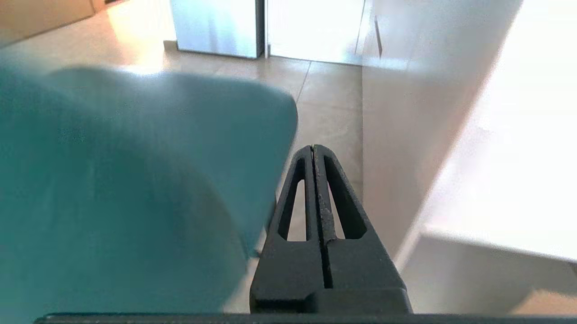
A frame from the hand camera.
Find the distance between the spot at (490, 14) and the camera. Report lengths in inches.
10.4
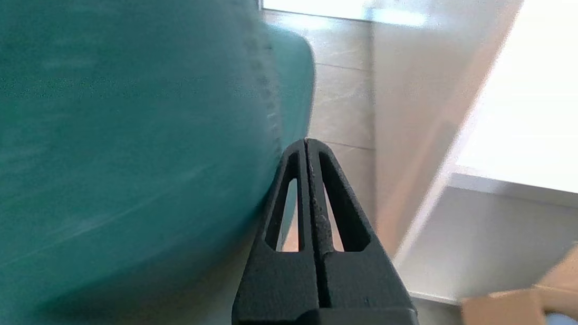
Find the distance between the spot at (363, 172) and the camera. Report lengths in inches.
43.0
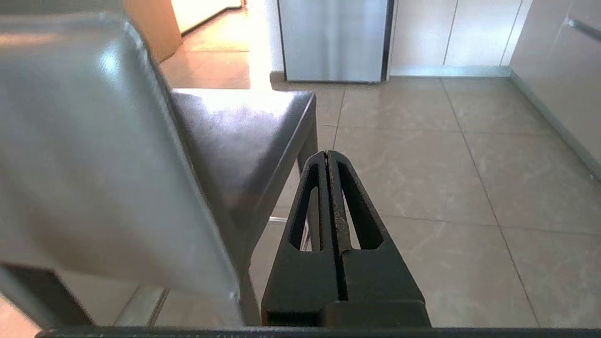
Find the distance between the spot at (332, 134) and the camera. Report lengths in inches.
59.4
